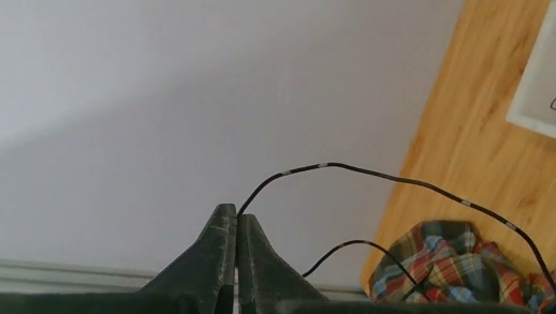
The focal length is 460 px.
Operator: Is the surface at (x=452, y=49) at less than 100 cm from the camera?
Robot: Yes
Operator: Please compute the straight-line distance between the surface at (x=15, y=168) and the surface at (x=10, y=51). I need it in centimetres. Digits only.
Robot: 16.1
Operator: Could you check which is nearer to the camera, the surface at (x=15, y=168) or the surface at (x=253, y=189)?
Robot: surface at (x=15, y=168)
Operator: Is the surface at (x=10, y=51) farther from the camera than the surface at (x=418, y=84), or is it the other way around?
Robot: surface at (x=418, y=84)
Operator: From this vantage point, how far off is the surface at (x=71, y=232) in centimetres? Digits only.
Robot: 66.7
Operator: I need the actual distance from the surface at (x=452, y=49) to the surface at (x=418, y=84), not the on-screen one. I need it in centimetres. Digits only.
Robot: 6.7
